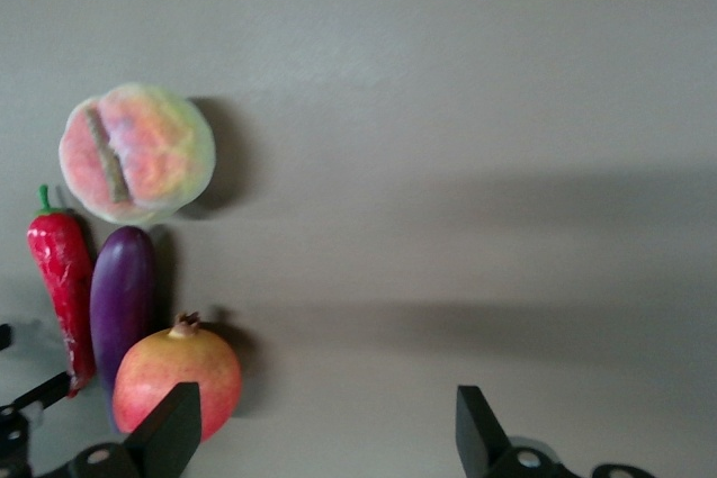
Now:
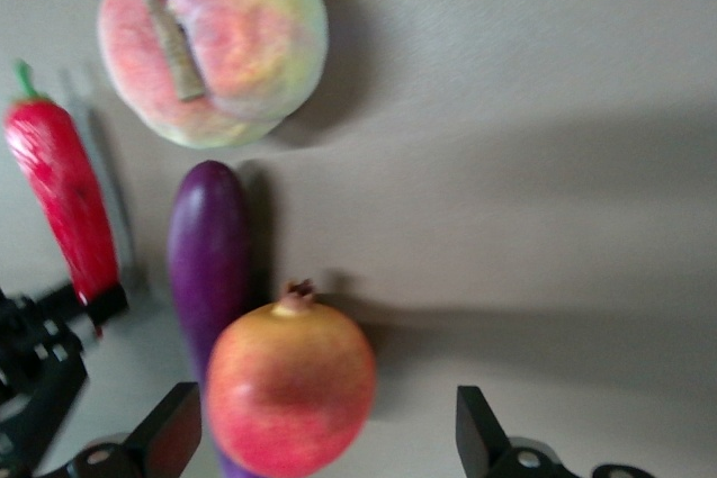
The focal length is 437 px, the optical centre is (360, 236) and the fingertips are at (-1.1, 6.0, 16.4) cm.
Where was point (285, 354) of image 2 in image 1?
[172, 364]
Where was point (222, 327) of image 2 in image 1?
[131, 344]
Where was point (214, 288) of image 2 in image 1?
[125, 316]
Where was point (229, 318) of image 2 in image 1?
[136, 338]
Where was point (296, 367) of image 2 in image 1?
[179, 372]
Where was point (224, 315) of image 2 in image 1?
[133, 336]
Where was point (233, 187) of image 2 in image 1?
[145, 245]
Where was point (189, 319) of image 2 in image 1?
[105, 338]
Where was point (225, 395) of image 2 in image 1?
[127, 391]
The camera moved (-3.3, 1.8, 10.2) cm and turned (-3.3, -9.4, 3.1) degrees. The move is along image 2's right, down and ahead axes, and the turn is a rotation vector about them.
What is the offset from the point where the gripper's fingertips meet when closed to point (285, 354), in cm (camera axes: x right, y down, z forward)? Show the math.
Match in image 1: (172, 364)
Lens distortion: small
With the camera's turn undone = (172, 364) rotated by (3.3, 9.4, -3.1) degrees = (260, 339)
Parallax in x = 260 - 285 = -25 px
Pixels from centre = 260 - 360 = -100 px
Depth = (focal length * move right - pixels from centre * move ahead) / parallax = (437 * (-3.3) - (-100) * 10.2) / (-25) = (-1442.1 - (-1020)) / (-25) = -422.1 / (-25) = 16.9 cm
Right of the camera = (x - centre x) * depth / focal length = (285 - 360) * 16.9 / 437 = -2.9 cm
Down from the camera = (y - centre y) * depth / focal length = (354 - 236) * 16.9 / 437 = 4.6 cm
Offset = (right, down, depth) - fingertips = (-2.9, 4.6, 16.9) - (-1.1, 6.0, 16.4) = (-1.8, -1.4, 0.5) cm
If I closed now, would that point be between the fingertips? maybe
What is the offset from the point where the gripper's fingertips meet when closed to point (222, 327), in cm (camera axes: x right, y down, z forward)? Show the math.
Match in image 1: (131, 344)
Lens distortion: small
With the camera's turn undone = (131, 344) rotated by (3.3, 9.4, -3.1) degrees = (223, 321)
Parallax in y = 321 - 327 = -6 px, too small to triangulate
Depth by eye ≈ 21.2 cm
Right of the camera = (x - centre x) * depth / focal length = (222 - 360) * 21.2 / 437 = -6.7 cm
Down from the camera = (y - centre y) * depth / focal length = (327 - 236) * 21.2 / 437 = 4.4 cm
Offset = (right, down, depth) - fingertips = (-6.7, 4.4, 21.2) - (-1.1, 6.0, 16.4) = (-5.6, -1.6, 4.8) cm
If I closed now, would that point be between the fingertips? no
